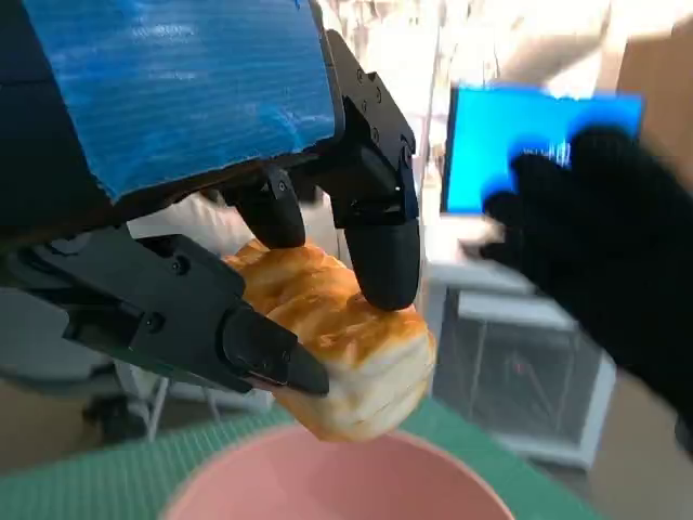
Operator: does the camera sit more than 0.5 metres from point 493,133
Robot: yes
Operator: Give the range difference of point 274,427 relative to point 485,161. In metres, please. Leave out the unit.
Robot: -0.470
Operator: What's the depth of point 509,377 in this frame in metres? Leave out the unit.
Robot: 1.137
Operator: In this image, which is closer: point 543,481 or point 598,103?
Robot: point 543,481
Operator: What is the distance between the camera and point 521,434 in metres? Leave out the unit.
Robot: 1.191
